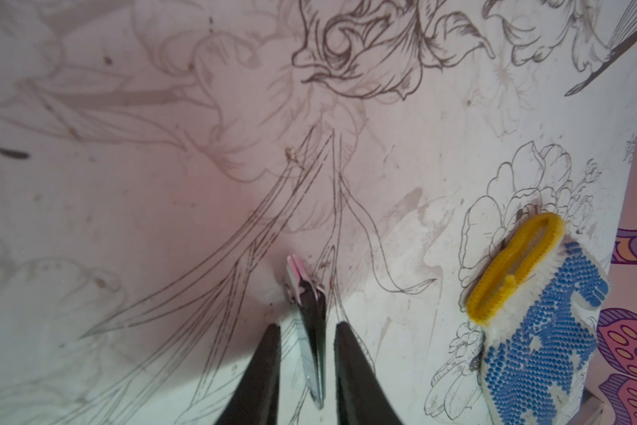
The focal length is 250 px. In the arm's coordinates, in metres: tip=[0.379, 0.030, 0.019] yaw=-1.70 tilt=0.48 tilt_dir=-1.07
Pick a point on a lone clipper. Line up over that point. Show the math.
Lone clipper: pixel (307, 348)
Going straight down, the gripper lands at: (310, 338)
Offset right in the picture ≈ 0.000 m
Offset up in the picture ≈ -0.004 m
Picture right, in the arm's axes = (cos(yaw), sin(yaw)) = (cos(-1.70), sin(-1.70)) = (-0.129, -0.992)
Picture up, in the arm's axes = (-sin(yaw), cos(yaw)) = (0.992, -0.129)
Move = offset right × picture right + offset up × picture up = 0.000 × (-0.129, -0.992) + (-0.004) × (0.992, -0.129) = (-0.004, 0.001) m
Target = tip + move = (0.379, 0.030) + (-0.004, 0.001) = (0.375, 0.031) m
Distance to move = √((-0.004)² + 0.001²) = 0.004 m
Already lined up (within 0.02 m)? 0.004 < 0.02, so yes
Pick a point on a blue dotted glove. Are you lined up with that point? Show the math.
Blue dotted glove: pixel (541, 325)
Going straight down, the gripper lands at: (310, 338)
Offset right in the picture ≈ 0.173 m
Offset up in the picture ≈ -0.045 m (measured in the arm's xy plane; from this camera angle, the point appears above the landing spot)
Picture right, in the arm's axes = (cos(yaw), sin(yaw)) = (cos(-1.70), sin(-1.70)) = (-0.129, -0.992)
Picture up, in the arm's axes = (-sin(yaw), cos(yaw)) = (0.992, -0.129)
Move = offset right × picture right + offset up × picture up = 0.173 × (-0.129, -0.992) + (-0.045) × (0.992, -0.129) = (-0.067, -0.166) m
Target = tip + move = (0.379, 0.030) + (-0.067, -0.166) = (0.312, -0.136) m
Distance to move = √((-0.067)² + (-0.166)²) = 0.179 m
Lined up (within 0.02 m)? 0.179 ≥ 0.02, so no
